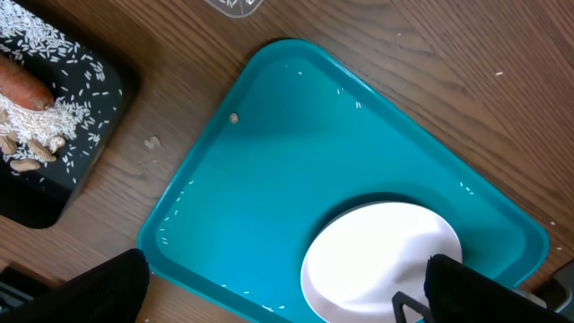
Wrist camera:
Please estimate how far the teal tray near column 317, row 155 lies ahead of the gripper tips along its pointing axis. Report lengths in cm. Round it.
20 cm
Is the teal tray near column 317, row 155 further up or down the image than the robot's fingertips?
up
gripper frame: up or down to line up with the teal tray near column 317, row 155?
down
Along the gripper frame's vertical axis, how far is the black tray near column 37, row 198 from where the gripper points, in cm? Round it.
9 cm down
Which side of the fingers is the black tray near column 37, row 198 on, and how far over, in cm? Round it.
26 cm left
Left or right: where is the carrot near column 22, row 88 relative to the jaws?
left
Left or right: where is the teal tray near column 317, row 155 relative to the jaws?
right
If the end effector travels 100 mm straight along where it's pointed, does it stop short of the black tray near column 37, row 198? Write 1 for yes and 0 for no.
1
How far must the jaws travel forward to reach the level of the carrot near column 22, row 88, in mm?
180 mm
